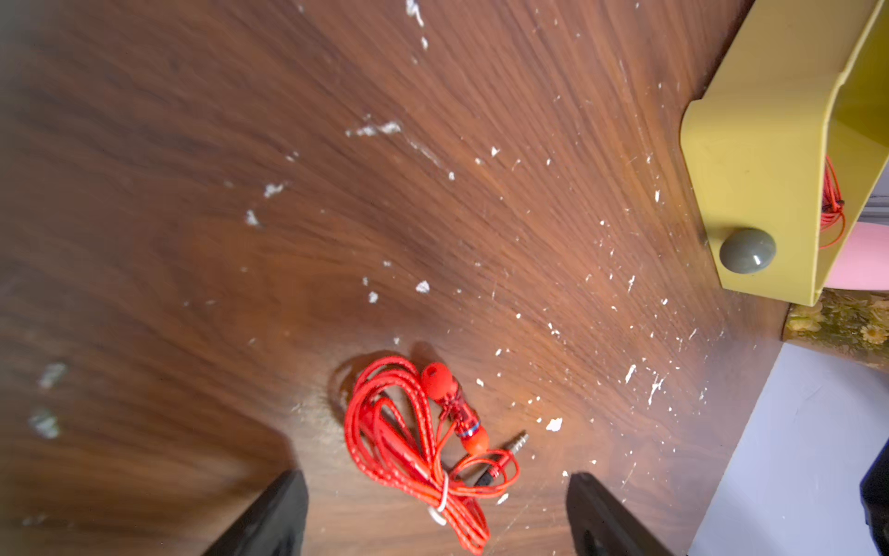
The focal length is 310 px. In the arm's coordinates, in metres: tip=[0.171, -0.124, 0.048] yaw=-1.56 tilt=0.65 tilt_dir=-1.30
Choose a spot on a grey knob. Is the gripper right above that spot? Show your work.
Grey knob: pixel (748, 249)
Spot straight below the gripper: (413, 442)
Offset right in the picture ≈ 0.239 m
Offset up in the picture ≈ 0.044 m
Picture right, in the arm's axes = (cos(yaw), sin(yaw)) = (cos(-1.56), sin(-1.56)) = (0.011, -1.000)
Picture up, in the arm's axes = (-sin(yaw), cos(yaw)) = (1.000, 0.011)
Move = offset right × picture right + offset up × picture up = 0.239 × (0.011, -1.000) + 0.044 × (1.000, 0.011) = (0.047, -0.239) m
Target = tip + move = (0.171, -0.124) + (0.047, -0.239) = (0.218, -0.363) m
Distance to move = √(0.047² + (-0.239)²) = 0.244 m
Lined up (within 0.02 m)? 0.244 ≥ 0.02, so no
